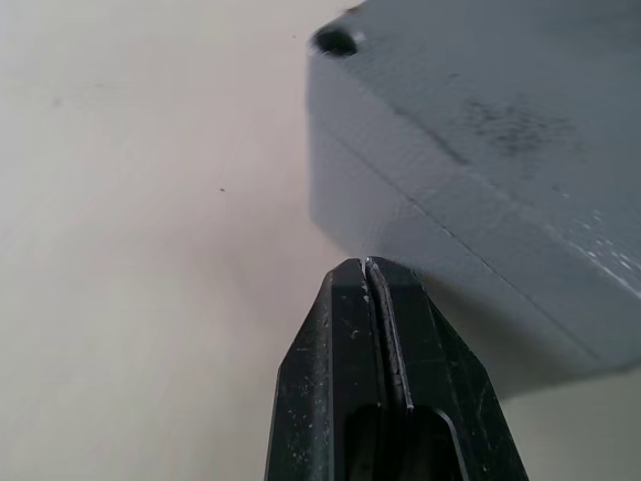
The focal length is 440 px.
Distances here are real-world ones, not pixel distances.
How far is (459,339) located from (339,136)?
3.8 cm

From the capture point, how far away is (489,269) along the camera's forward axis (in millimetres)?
69

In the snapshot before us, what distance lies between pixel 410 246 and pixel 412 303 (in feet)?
0.040

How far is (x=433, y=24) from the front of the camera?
7.0 centimetres

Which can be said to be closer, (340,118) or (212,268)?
(340,118)

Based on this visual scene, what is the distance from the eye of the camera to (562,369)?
7.4 cm

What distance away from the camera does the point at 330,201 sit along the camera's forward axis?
0.297 ft

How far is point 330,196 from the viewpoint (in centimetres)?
8.9

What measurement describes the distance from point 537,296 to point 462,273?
1.3 cm

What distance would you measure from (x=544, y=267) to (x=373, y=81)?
37 mm

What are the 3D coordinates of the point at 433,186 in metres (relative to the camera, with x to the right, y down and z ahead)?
(0.017, -0.008, 0.066)

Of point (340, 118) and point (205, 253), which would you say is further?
point (205, 253)

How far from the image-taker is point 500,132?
0.061 metres

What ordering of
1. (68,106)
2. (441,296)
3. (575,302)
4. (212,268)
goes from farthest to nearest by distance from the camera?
1. (68,106)
2. (212,268)
3. (441,296)
4. (575,302)

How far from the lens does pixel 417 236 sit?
77 millimetres

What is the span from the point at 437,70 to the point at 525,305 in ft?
0.128

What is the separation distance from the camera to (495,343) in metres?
0.082

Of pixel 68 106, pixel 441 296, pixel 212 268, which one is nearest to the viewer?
pixel 441 296

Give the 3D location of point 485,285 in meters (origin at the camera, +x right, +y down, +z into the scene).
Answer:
(0.028, 0.007, 0.073)

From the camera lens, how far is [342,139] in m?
0.073

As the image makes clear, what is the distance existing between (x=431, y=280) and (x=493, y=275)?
0.015 metres

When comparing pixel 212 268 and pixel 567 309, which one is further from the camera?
pixel 212 268

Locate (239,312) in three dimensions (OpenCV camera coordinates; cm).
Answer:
(-1.9, 1.7, 10.4)
